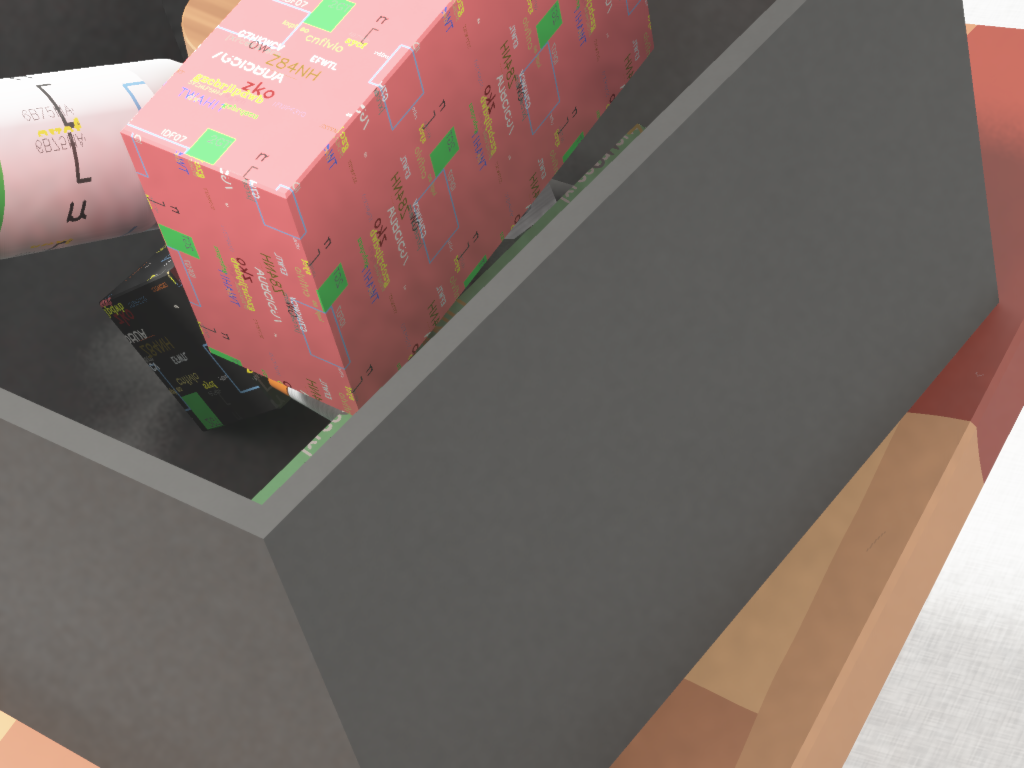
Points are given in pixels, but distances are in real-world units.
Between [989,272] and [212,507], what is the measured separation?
33.3 cm

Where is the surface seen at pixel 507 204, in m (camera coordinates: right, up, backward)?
(-0.001, 0.054, -0.718)

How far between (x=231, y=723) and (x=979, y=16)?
5.005ft

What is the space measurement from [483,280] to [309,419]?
0.130m

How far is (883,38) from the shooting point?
0.689 meters

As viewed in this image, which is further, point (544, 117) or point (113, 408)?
point (113, 408)

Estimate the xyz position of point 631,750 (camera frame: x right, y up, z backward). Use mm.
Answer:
(35, -107, -690)

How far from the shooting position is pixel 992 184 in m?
0.844

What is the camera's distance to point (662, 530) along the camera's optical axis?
67.3cm

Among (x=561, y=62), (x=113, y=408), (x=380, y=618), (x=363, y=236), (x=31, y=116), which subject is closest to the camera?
(x=380, y=618)

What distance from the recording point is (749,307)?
674mm

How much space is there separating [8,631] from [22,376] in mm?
200

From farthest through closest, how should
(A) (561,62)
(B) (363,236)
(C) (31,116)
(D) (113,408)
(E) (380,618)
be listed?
(D) (113,408) > (C) (31,116) > (A) (561,62) > (B) (363,236) > (E) (380,618)

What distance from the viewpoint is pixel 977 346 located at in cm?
78.4

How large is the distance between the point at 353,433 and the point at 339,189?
9.9 centimetres

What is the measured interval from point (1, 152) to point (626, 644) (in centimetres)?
26.7

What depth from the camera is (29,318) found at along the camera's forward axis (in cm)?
91.1

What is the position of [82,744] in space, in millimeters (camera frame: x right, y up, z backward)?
(-132, -111, -729)

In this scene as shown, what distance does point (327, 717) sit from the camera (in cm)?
58.6

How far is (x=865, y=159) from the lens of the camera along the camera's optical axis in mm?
701

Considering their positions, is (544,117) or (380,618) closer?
(380,618)

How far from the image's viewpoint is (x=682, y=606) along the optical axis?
27.30 inches
